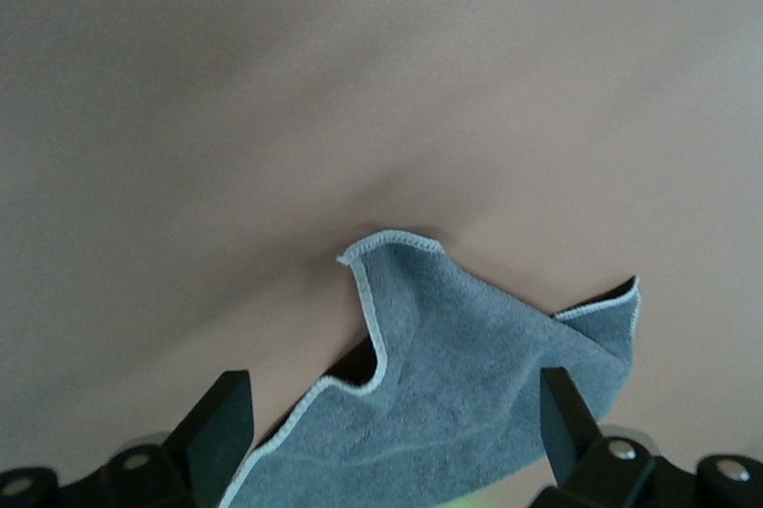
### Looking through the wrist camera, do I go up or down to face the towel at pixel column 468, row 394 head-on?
Down.

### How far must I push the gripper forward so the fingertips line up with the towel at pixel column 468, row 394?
Around 12.2 centimetres.

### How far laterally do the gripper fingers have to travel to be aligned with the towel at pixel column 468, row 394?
Right 3.2 centimetres.

